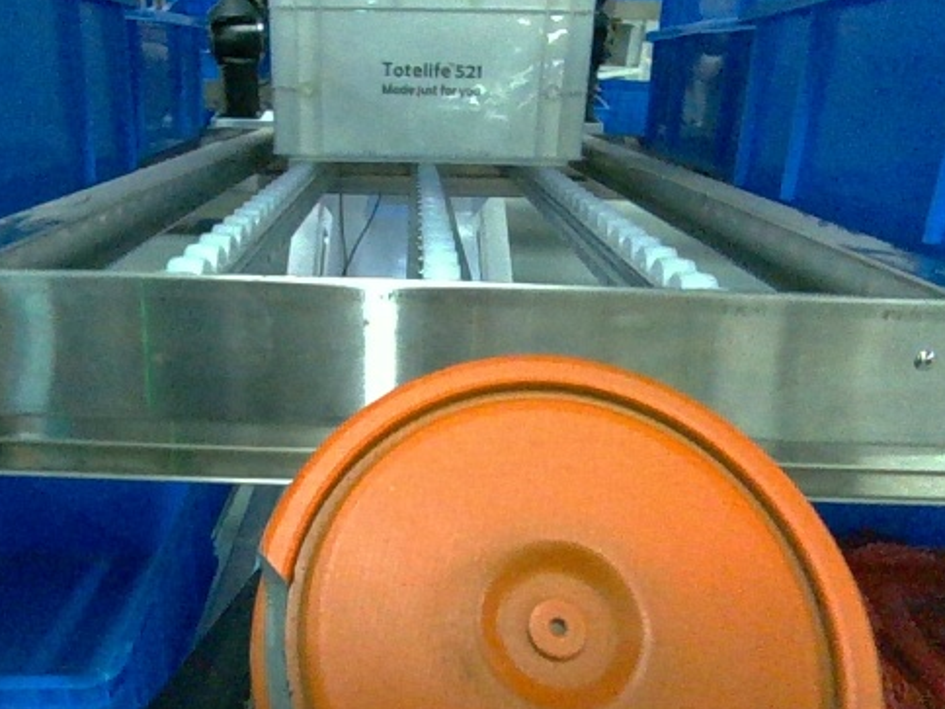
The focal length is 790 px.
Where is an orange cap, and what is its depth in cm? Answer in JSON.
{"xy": [555, 612], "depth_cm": 6.3}
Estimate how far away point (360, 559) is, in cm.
6.4
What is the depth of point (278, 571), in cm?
6.6
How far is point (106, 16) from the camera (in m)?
0.678
